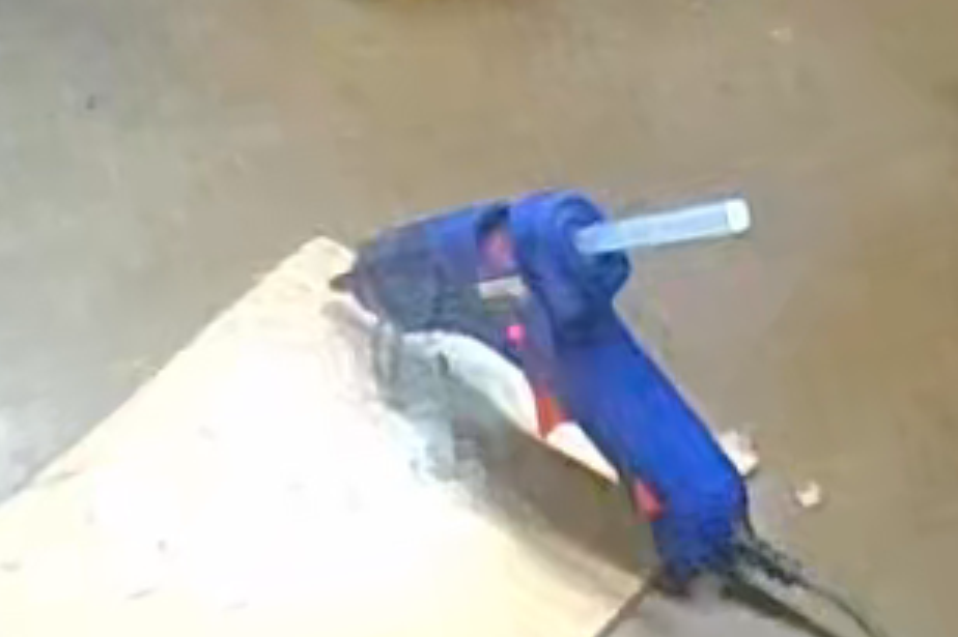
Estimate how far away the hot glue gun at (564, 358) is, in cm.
51.9
